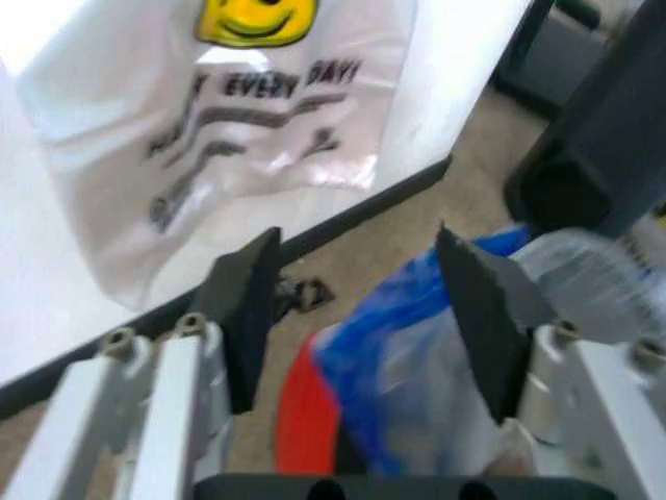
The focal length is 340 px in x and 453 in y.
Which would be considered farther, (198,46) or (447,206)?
(447,206)

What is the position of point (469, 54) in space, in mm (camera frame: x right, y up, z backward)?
(215, 229, -521)

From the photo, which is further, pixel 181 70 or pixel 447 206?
pixel 447 206

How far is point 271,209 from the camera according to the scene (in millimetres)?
459

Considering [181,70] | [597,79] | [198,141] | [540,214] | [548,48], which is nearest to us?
[181,70]

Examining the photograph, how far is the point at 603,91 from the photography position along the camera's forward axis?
0.605 m

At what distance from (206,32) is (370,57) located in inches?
6.08

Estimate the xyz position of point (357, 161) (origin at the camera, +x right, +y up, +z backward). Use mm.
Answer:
(32, 81, -407)

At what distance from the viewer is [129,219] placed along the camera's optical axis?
25.8 centimetres

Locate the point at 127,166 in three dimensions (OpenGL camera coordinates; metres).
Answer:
(-0.138, 0.044, -0.228)

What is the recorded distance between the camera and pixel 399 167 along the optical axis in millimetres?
629

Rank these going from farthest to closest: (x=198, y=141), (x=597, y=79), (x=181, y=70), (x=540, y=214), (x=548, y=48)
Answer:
1. (x=548, y=48)
2. (x=540, y=214)
3. (x=597, y=79)
4. (x=198, y=141)
5. (x=181, y=70)

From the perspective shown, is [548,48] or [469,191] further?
[548,48]

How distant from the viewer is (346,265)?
62.0cm

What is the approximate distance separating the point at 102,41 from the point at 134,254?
139mm

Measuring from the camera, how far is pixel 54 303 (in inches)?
13.17

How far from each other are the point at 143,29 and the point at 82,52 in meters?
0.031

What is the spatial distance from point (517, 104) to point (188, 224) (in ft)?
3.469

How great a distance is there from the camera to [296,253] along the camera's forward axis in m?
0.578

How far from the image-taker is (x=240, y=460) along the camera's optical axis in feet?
1.479

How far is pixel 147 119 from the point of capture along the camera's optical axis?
21.9 centimetres

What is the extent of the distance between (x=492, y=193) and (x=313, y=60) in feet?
2.167

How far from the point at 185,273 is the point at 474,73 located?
0.512 m
